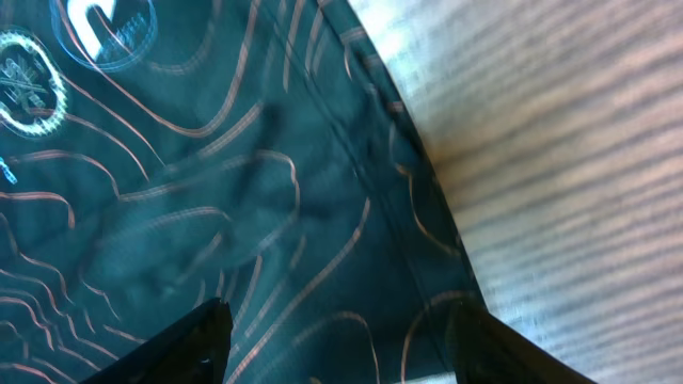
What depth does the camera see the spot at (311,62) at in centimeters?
12.3
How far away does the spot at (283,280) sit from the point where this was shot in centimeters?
14.3
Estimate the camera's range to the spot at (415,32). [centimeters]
11.5
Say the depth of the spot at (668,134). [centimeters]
10.7
